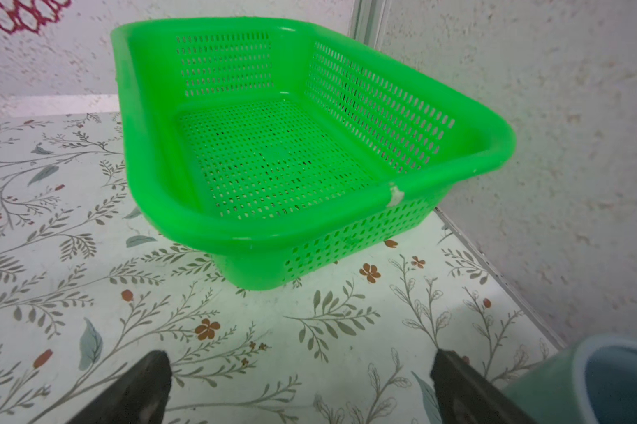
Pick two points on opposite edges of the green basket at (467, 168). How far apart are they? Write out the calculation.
Actual size ~ 25.3 cm
Edges: (125, 164), (507, 123)
Size in pixels = sqrt((507 - 125)**2 + (164 - 123)**2) = 384 px
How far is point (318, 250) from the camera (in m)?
0.183
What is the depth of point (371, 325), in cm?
19.3
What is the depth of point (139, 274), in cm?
20.5
